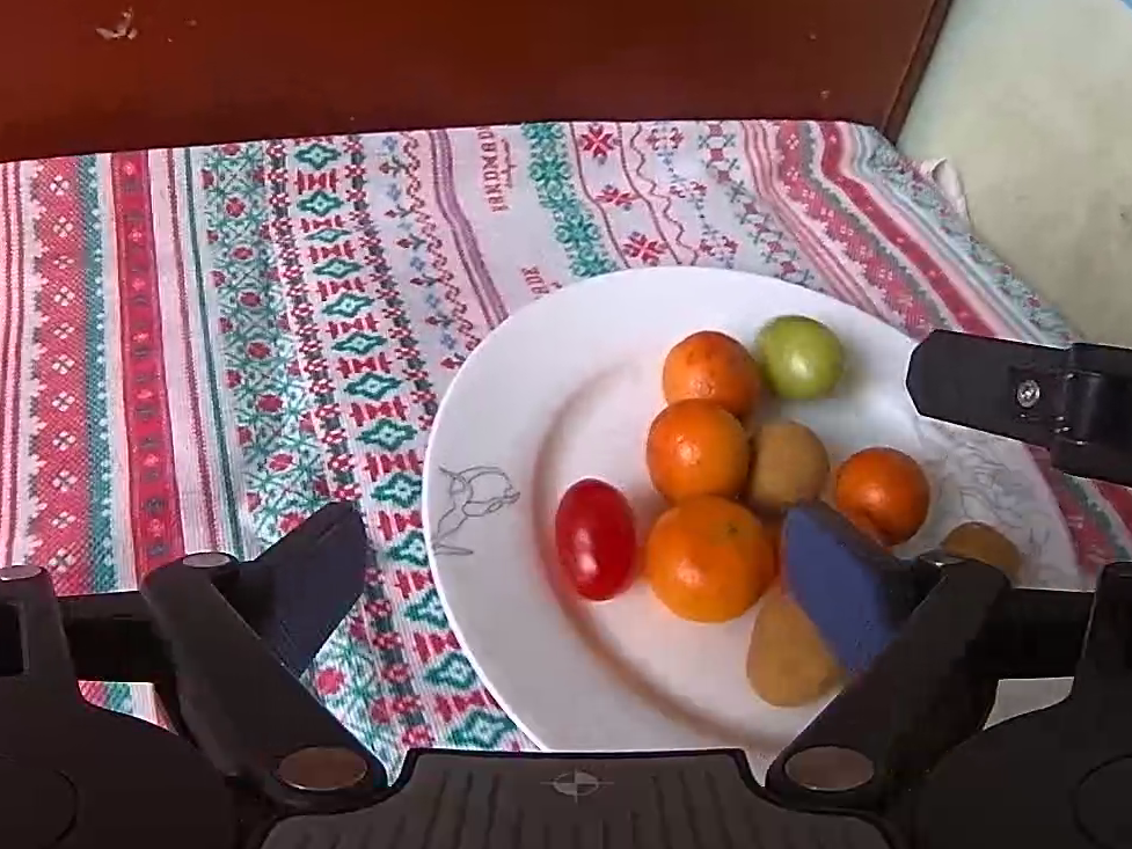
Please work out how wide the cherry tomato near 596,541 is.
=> 2.2 centimetres
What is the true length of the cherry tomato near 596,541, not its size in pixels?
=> 3.2 centimetres
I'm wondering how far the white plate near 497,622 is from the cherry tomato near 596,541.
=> 3.3 centimetres
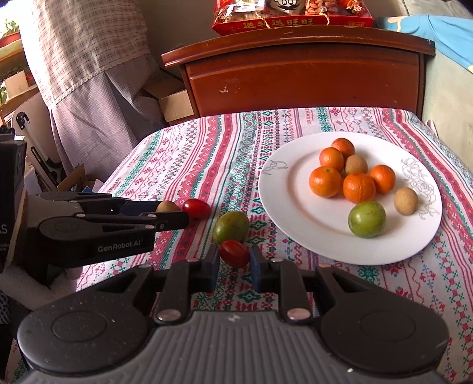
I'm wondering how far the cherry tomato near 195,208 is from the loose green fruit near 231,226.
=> 5.3 centimetres
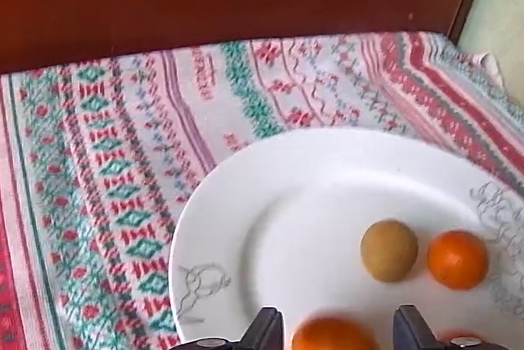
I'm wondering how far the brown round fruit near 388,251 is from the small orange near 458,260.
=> 3.3 centimetres
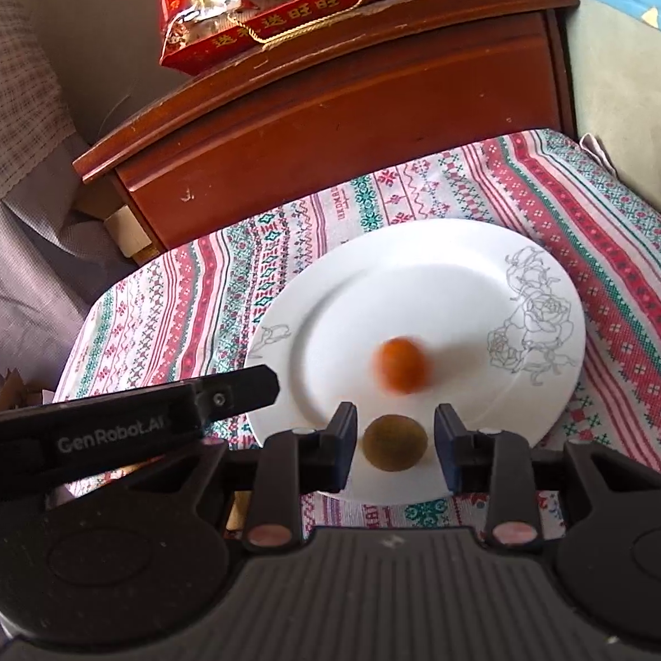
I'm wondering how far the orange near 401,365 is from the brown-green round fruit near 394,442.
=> 7.4 centimetres
